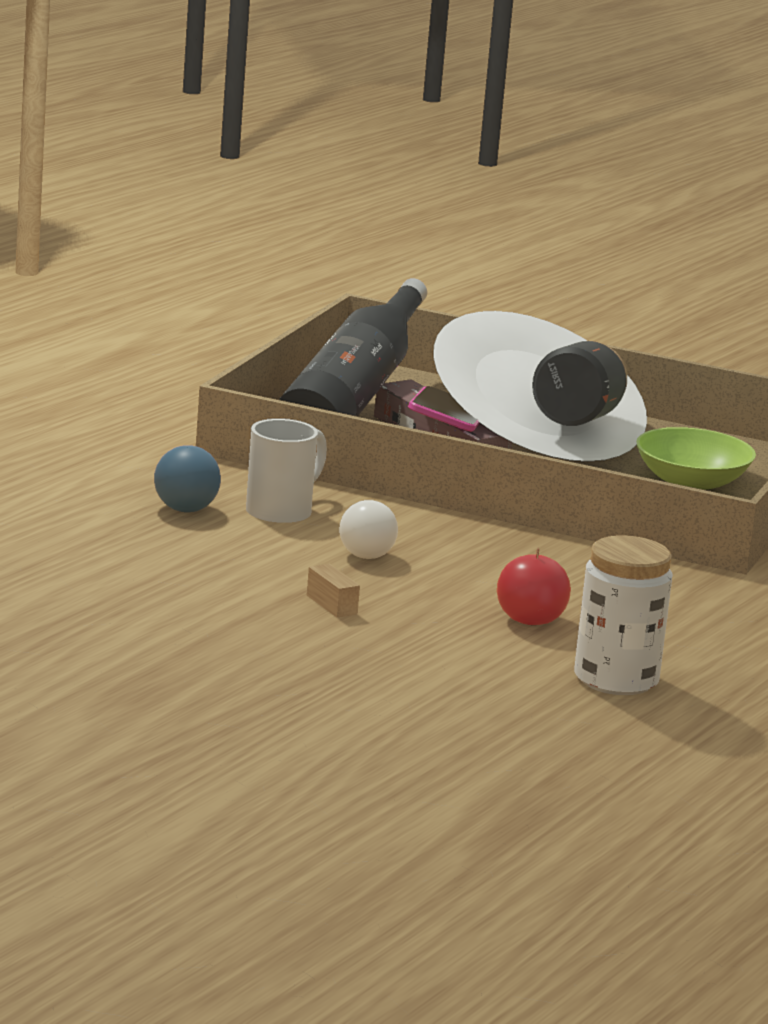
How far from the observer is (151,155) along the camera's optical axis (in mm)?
4320

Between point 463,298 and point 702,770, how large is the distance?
1.325 meters

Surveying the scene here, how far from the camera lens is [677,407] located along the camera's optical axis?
3.401m

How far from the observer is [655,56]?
521.8cm

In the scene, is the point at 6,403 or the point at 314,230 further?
the point at 314,230

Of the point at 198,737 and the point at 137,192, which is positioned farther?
the point at 137,192

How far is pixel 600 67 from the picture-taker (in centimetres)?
510.1

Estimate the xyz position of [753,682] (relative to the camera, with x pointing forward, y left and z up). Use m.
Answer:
(2.757, -0.334, -0.154)

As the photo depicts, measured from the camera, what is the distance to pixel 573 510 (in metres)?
3.051

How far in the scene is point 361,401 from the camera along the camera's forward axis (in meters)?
3.228

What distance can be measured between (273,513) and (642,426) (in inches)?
19.08

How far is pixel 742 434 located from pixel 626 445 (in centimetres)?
18.3

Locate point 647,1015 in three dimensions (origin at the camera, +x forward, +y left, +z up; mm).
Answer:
(2185, -189, -361)

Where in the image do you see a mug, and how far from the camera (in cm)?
(283, 469), 300.9 cm

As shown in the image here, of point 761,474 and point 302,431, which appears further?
point 761,474

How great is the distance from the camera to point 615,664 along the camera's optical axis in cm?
268.9

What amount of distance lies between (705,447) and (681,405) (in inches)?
5.28

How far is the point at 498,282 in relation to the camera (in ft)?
12.709
